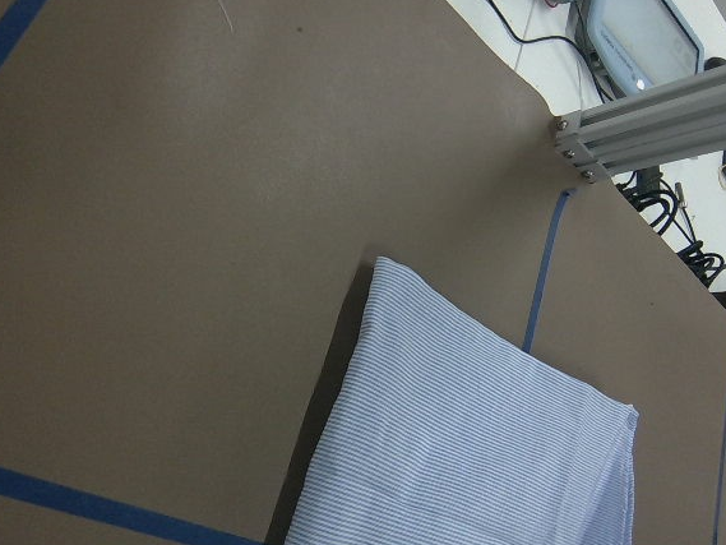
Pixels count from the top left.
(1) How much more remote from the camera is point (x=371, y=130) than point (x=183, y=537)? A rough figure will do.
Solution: 108 mm
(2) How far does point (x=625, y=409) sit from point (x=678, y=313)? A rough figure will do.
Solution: 172 mm
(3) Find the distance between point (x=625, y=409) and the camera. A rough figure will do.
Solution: 555 mm
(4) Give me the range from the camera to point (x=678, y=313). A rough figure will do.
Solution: 664 mm
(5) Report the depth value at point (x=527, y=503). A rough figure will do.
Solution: 449 mm
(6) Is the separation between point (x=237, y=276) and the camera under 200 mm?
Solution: nope
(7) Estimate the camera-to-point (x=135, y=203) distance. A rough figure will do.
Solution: 287 mm
